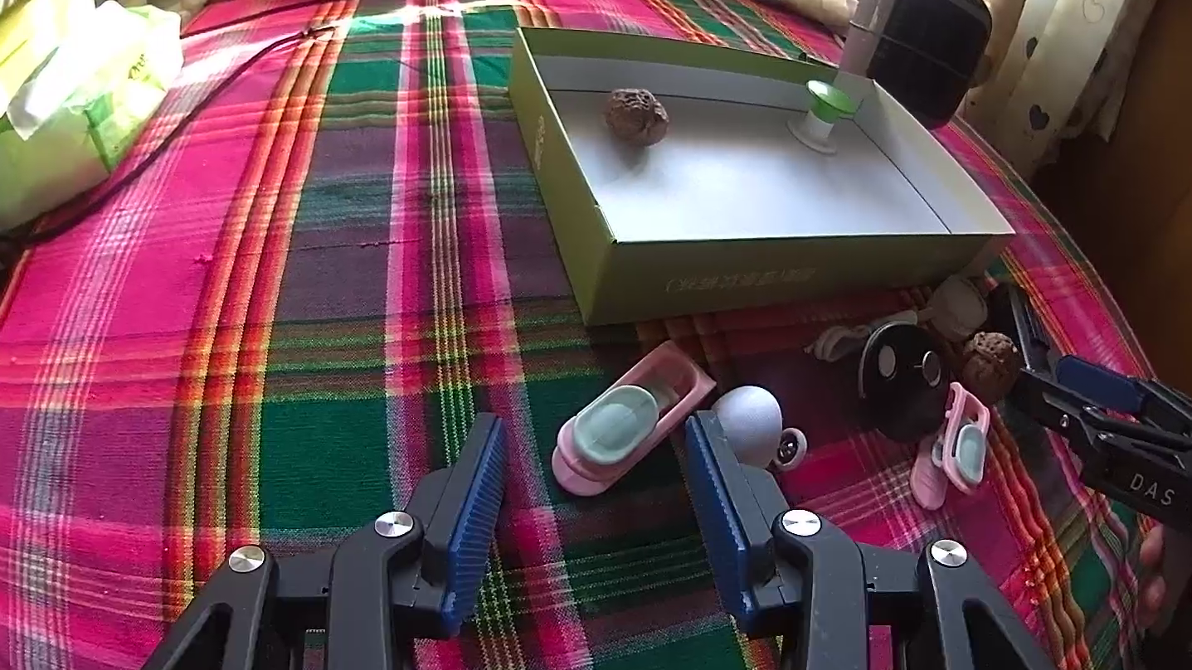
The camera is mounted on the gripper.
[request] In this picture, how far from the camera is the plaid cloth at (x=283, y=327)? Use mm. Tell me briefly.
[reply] The plaid cloth at (x=283, y=327) has a depth from the camera of 133 millimeters.
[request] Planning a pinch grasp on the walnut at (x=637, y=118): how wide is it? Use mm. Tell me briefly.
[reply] The real-world width of the walnut at (x=637, y=118) is close to 27 millimeters.
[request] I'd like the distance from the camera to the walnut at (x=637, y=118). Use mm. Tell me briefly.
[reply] Measured from the camera, the walnut at (x=637, y=118) is 206 millimeters away.
